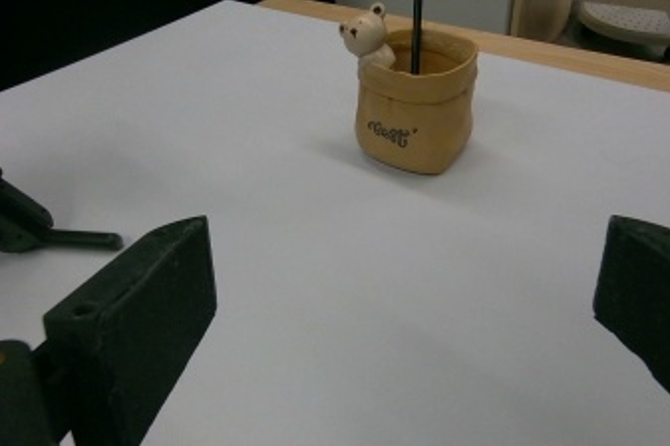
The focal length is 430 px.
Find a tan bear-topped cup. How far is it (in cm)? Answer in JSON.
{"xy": [414, 108], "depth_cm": 26.9}
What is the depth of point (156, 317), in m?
0.072
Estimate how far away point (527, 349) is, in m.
0.205
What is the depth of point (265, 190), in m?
0.310
